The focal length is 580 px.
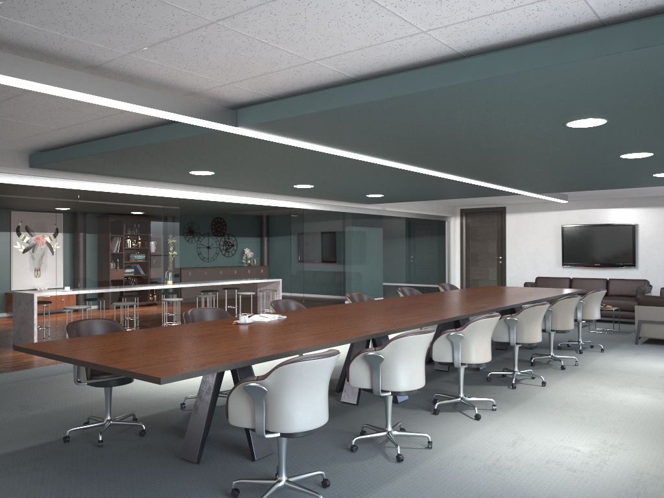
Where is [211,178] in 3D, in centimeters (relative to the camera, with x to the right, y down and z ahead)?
(-133, -78, 634)

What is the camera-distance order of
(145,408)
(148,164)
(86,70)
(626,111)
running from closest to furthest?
1. (86,70)
2. (626,111)
3. (145,408)
4. (148,164)

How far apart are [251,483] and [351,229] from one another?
710cm

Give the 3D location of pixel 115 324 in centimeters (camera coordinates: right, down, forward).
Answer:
(-153, 53, 407)

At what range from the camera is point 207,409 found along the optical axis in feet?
11.2

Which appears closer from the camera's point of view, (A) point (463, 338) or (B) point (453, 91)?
(B) point (453, 91)

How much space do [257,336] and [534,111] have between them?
212 centimetres

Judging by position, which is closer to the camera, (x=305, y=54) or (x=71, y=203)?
(x=305, y=54)

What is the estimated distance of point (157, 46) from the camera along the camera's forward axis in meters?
2.68

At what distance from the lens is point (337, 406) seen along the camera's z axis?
4.55m

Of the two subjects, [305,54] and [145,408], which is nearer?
[305,54]

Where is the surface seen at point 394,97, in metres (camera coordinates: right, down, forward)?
(0.33, -0.79, 2.99)

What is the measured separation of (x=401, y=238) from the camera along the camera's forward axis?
11060 millimetres

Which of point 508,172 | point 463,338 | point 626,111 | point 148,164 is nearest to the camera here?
point 626,111

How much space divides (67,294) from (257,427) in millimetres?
4003

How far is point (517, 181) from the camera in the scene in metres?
6.65

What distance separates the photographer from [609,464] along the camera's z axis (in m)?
3.32

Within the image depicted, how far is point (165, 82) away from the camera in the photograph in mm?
3261

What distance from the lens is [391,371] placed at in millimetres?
3410

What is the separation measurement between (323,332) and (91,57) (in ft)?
6.75

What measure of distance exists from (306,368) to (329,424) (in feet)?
5.41

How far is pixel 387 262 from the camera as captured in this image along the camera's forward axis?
420 inches

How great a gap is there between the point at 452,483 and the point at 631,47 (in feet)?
7.39
